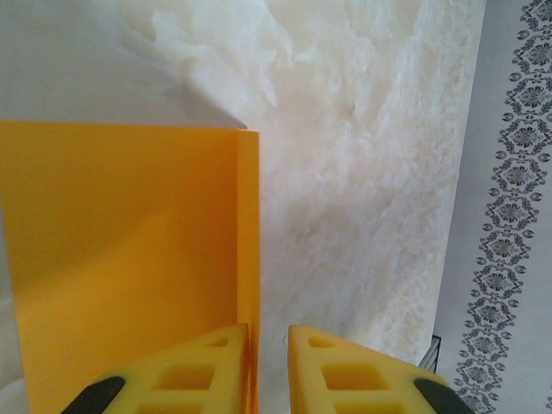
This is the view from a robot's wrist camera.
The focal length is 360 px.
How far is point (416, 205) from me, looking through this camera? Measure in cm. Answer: Around 39.6 cm
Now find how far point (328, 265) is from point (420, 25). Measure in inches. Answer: Around 8.9 in
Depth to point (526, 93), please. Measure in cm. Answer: Around 54.3 cm
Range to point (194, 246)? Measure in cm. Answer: Around 14.5 cm
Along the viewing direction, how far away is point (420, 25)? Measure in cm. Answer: Around 31.2 cm
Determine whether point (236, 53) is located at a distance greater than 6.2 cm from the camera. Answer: Yes
